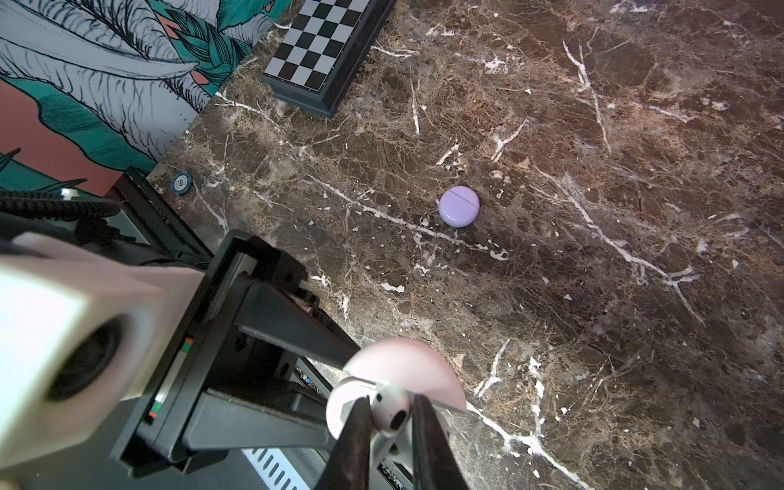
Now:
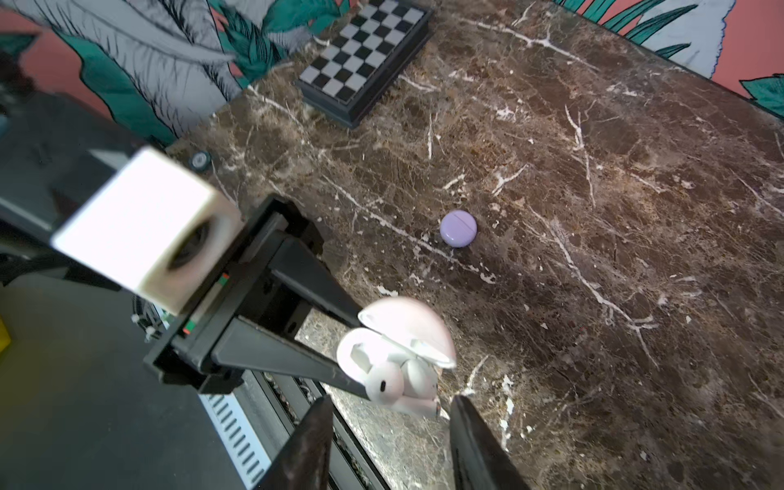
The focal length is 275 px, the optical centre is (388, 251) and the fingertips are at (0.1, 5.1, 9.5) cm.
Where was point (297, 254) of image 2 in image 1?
[268, 300]
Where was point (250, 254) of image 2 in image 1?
[215, 308]
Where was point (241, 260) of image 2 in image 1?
[206, 317]
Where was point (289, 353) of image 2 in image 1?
[272, 422]
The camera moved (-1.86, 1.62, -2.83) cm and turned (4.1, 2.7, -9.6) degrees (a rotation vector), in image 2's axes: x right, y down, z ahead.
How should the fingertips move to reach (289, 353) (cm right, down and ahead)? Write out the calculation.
Match in image 1: (272, 422)
Lens distortion: small
Without the rotation = (272, 422) rotated by (-4.1, -2.7, 9.6) degrees = (220, 430)
Disparity in y = 430 − 353 = 77 px
Pixels from centre = 430 − 251 = 179 px
Depth = (focal length × move down − pixels from centre × move ahead) ÷ disparity = (275 × 1.62 − 179 × (-2.83)) ÷ 77 = (445.5 − (-506.57)) ÷ 77 = 952.07 ÷ 77 = 12.4 cm
Right of the camera ≈ -4.5 cm
Down from the camera ≈ 4.3 cm
Offset = (right, down, depth) − fingertips = (-4.5, 4.3, 12.4) − (0.1, 5.1, 9.5) = (-4.6, -0.8, 2.9) cm
Would closing now pinch that exact spot? no
